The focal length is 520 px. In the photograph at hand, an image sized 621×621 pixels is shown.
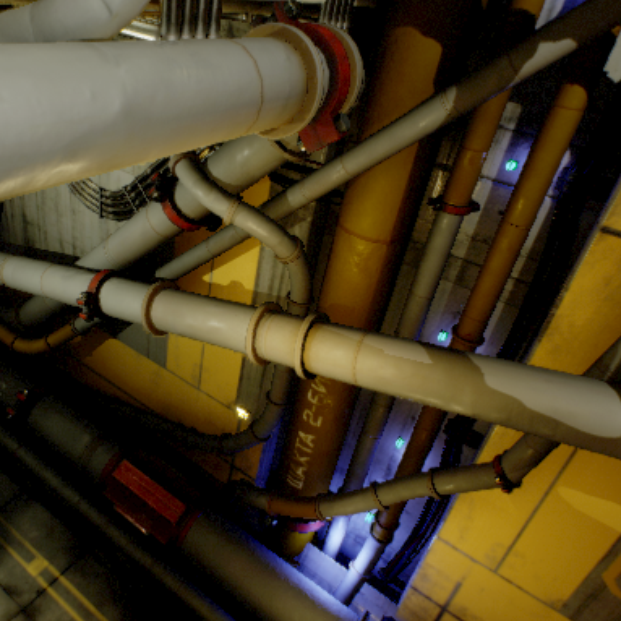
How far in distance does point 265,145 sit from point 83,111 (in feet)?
10.2

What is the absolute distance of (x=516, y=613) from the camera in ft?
21.3

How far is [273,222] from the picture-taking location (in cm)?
510

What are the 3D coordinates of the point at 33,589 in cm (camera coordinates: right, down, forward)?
(-374, 373, 670)

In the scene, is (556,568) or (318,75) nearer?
(318,75)

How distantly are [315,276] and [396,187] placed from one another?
1.91 metres

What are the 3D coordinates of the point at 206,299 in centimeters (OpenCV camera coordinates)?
(-114, -13, 544)

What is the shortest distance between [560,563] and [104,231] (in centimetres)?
686

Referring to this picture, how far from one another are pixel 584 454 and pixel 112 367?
22.3 feet

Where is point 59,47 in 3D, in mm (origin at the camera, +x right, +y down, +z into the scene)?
(-888, -929, 1671)

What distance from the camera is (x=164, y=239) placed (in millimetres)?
5893

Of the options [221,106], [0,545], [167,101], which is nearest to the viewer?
[167,101]

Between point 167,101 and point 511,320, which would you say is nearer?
point 167,101

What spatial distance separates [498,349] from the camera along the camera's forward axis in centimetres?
573

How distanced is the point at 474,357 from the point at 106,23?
3485mm

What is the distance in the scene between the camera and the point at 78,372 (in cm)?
925

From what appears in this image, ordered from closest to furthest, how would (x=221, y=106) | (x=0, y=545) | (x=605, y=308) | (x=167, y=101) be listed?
(x=167, y=101)
(x=221, y=106)
(x=605, y=308)
(x=0, y=545)

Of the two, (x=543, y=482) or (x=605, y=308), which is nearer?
(x=605, y=308)

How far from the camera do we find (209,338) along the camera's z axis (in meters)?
5.31

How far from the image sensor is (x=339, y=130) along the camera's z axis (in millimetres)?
3272

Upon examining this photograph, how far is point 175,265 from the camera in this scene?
630 cm

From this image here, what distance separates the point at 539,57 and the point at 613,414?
246cm

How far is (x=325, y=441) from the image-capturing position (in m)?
6.58
